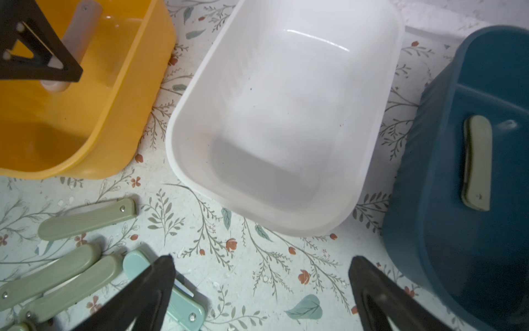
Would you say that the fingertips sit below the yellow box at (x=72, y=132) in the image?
Yes.
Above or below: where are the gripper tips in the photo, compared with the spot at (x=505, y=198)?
In the photo, the gripper tips are below the spot at (x=505, y=198).
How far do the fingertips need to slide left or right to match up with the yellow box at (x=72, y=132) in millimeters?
Close to 240mm to the left.
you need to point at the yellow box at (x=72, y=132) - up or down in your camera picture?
Up, in its own frame.
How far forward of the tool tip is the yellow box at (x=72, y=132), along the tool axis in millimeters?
About 158mm, forward only.
